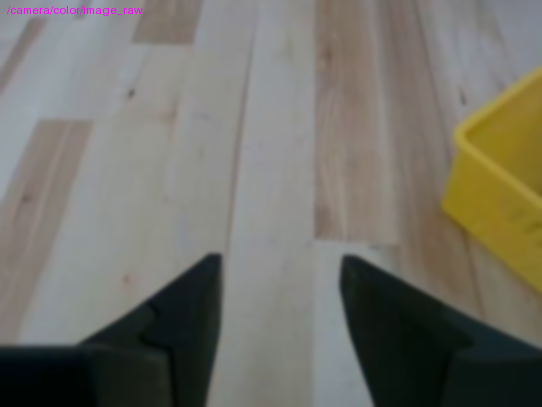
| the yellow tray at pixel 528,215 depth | 156 mm |
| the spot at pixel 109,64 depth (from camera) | 262 mm |
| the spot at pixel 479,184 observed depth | 168 mm |
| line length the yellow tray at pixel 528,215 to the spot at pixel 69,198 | 221 mm |
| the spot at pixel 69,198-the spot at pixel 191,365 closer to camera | the spot at pixel 191,365 |
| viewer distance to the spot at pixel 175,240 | 198 mm |
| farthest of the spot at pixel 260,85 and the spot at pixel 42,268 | the spot at pixel 260,85 |
